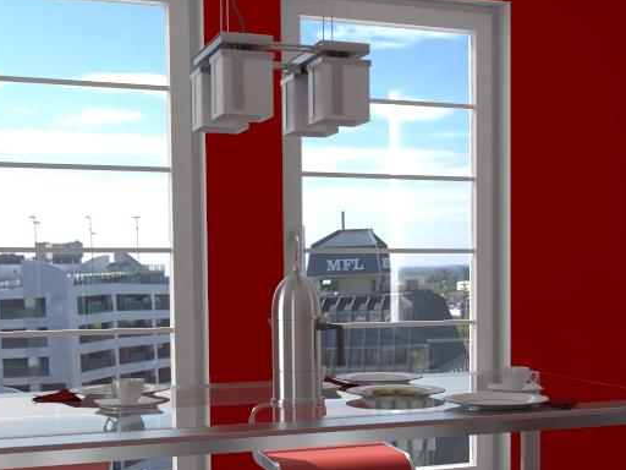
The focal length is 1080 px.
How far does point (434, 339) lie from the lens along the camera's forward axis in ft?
15.1

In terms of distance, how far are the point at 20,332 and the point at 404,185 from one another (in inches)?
64.4

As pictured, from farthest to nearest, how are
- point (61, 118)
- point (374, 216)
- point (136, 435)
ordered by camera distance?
point (374, 216)
point (61, 118)
point (136, 435)

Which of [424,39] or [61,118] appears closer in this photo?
[61,118]

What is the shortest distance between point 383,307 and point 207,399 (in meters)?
2.28

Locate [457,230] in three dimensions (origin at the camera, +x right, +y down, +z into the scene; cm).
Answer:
(62, -2, 467)

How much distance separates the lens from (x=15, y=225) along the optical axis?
4142 mm

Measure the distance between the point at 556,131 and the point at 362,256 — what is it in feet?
3.34

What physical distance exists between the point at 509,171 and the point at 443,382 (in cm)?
217

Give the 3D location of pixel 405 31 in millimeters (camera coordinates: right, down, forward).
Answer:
(391, -851, 4621)

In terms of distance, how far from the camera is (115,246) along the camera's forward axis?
4.24 m

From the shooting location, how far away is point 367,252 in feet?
14.9

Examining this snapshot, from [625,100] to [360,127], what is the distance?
48.4 inches

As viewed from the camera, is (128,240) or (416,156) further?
(416,156)

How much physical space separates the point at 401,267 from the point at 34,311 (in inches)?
58.0

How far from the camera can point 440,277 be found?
15.2ft

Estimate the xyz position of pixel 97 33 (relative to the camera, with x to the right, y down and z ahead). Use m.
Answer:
(-0.80, -0.74, 4.25)

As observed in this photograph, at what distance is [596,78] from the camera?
4.74 metres

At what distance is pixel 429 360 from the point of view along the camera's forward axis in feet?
15.1

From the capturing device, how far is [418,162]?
4620 millimetres

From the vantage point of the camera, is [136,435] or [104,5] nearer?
[136,435]

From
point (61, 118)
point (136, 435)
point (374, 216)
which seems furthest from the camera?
point (374, 216)

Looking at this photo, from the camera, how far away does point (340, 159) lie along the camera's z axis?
14.8 feet
